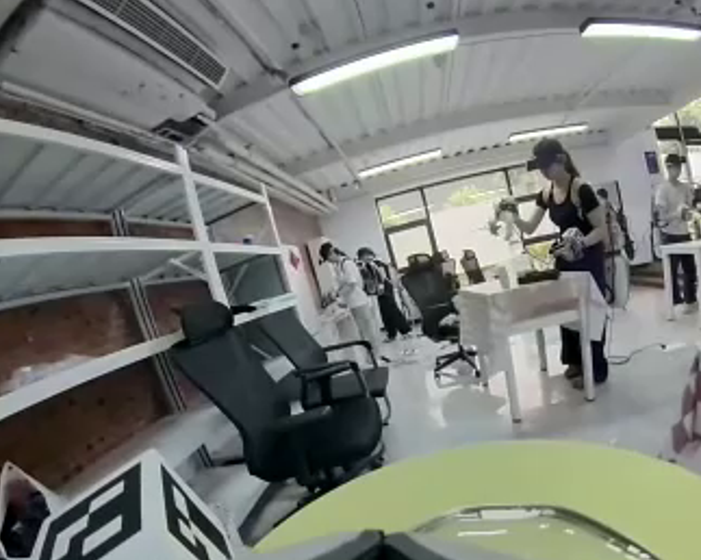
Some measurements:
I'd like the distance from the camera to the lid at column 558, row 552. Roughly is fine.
20 cm
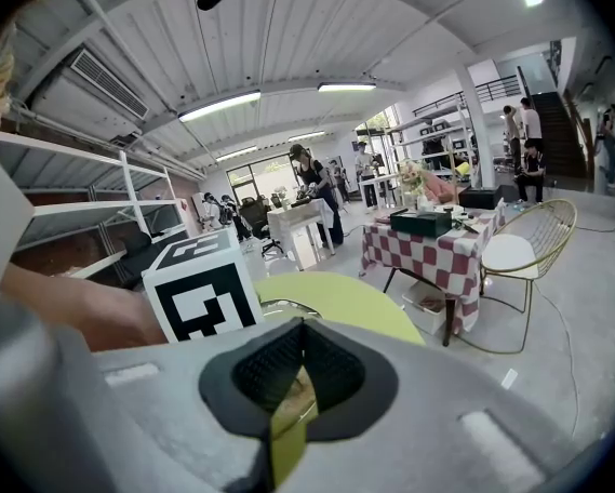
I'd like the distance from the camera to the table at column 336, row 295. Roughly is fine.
38 cm
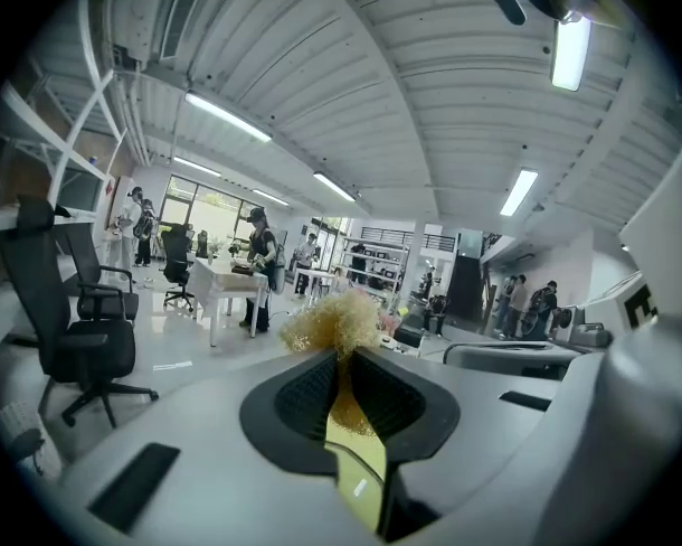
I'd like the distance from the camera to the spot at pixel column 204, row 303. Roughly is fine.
140 cm
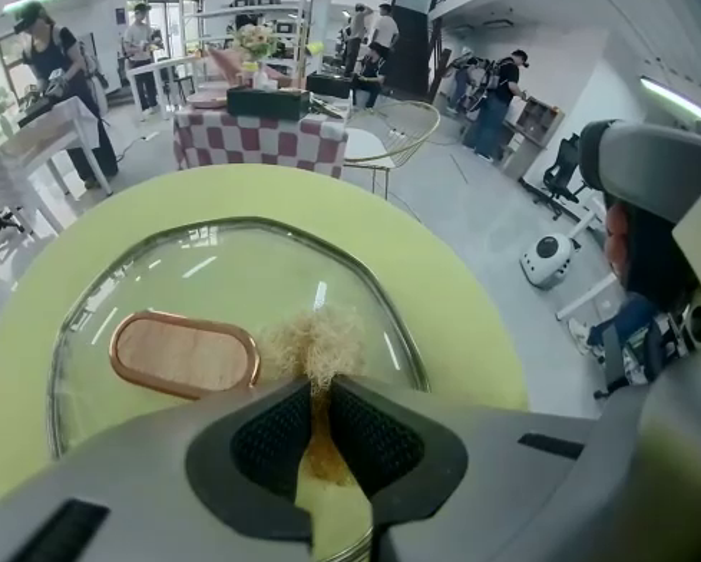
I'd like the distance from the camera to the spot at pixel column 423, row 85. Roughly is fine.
368 cm
